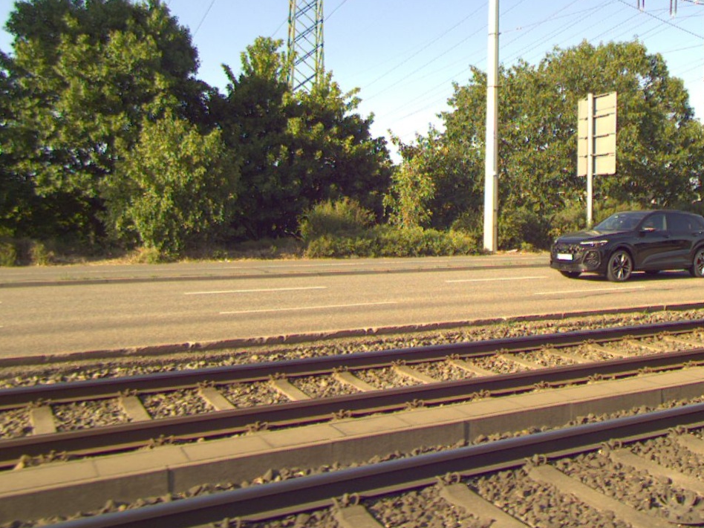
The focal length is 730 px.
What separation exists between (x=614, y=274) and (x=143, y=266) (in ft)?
37.3

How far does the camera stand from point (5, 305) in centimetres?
1204

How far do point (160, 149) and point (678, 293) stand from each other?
45.9ft

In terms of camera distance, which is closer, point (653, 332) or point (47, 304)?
point (653, 332)

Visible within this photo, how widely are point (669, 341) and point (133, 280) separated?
11732 millimetres

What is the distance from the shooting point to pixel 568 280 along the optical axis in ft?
50.2

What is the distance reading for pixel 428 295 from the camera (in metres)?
12.6

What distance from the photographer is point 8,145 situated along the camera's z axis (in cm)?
2239

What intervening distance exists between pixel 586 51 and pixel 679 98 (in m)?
5.75

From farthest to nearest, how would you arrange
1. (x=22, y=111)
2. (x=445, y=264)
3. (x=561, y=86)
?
(x=561, y=86)
(x=22, y=111)
(x=445, y=264)

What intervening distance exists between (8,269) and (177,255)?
4.50 metres

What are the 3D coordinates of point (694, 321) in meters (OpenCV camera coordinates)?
(4.69, 0.76, 9.72)

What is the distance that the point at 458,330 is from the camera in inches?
350

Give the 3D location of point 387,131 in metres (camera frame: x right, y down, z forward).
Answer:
(1.72, -6.06, 34.46)

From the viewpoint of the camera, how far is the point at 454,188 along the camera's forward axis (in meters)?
33.9

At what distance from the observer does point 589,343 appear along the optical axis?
28.2 ft

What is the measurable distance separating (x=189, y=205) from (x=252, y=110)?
26.6 ft

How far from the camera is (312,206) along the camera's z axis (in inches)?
1078

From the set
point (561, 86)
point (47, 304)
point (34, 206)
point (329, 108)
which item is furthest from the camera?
point (561, 86)

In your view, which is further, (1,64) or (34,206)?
(34,206)

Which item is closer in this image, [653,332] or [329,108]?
[653,332]

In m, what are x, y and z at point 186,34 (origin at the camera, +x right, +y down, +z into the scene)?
(-6.10, -8.19, 27.24)

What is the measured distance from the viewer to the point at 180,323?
32.5 feet
